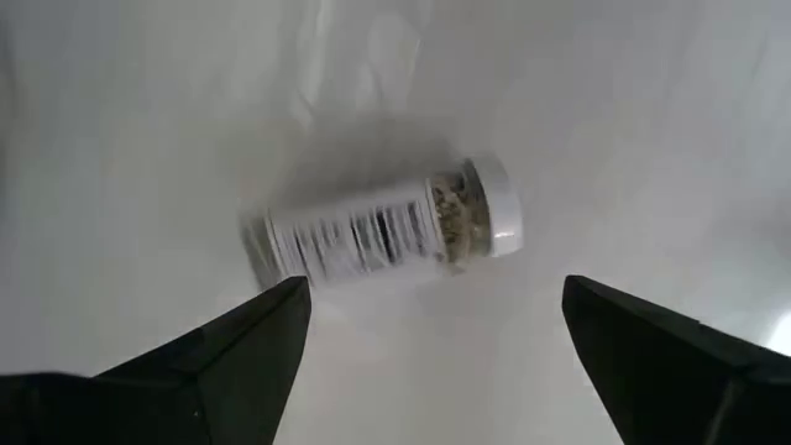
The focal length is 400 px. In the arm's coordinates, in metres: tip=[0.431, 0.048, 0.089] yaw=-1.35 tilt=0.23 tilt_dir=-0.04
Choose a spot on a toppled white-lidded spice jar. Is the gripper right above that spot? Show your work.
Toppled white-lidded spice jar: at (384, 231)
Spot straight below the gripper: (423, 255)
Error right in the picture ≈ -0.015 m
Error up in the picture ≈ 0.010 m
Picture right, in the arm's axes = (cos(yaw), sin(yaw)) = (cos(-1.35), sin(-1.35)) = (0.219, -0.976)
Picture up, in the arm's axes = (-sin(yaw), cos(yaw)) = (0.976, 0.219)
Move = error right × picture right + error up × picture up = -0.015 × (0.219, -0.976) + 0.010 × (0.976, 0.219) = (0.006, 0.017) m
New position = tip + move = (0.431, 0.048) + (0.006, 0.017) = (0.437, 0.065) m
Length of the move = √(0.006² + 0.017²) = 0.018 m
Lined up (within 0.02 m)? 0.018 < 0.02, so yes
